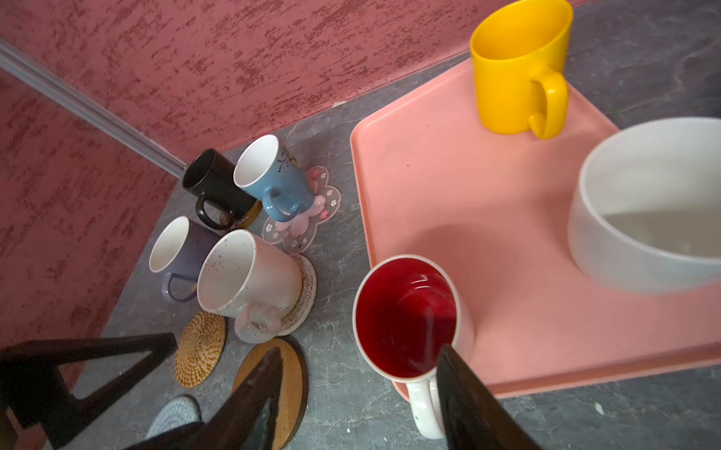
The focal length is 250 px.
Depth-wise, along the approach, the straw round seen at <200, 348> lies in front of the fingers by 20.2 cm.
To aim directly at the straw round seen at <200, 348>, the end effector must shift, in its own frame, down.
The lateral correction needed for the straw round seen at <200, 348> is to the left.
